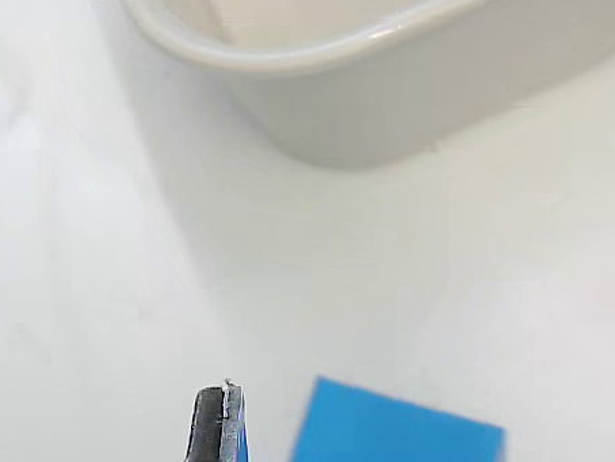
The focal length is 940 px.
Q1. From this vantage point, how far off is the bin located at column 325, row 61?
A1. About 230 millimeters

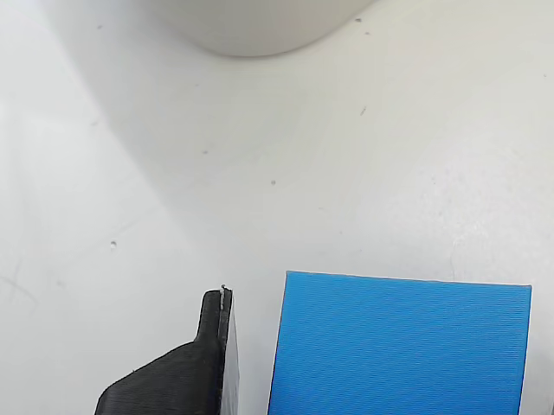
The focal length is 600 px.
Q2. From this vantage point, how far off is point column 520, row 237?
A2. About 151 millimeters

